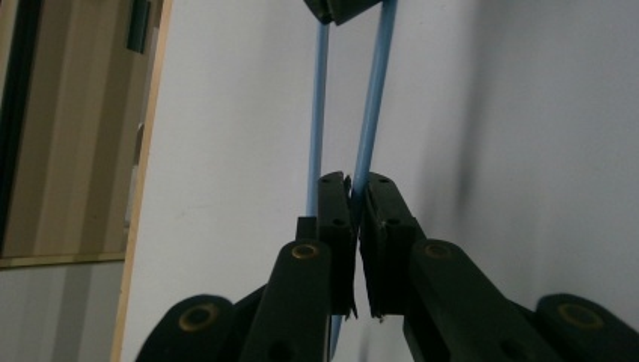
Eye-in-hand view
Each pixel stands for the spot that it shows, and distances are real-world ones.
Measured point to point, the point at x=434, y=130 and the point at x=241, y=282 are 149 millimetres apart.
Between the point at x=470, y=199 and the point at x=510, y=94, the distance is 38 millimetres.
The z-distance from the camera to the point at x=208, y=42 is 266 millimetres.
The distance from the point at x=317, y=145 to the point at x=168, y=211 is 187 millimetres.
Measured from the camera, the point at x=317, y=145 is 168 millimetres away.
The camera is separated from the point at x=434, y=130 by 128 millimetres.
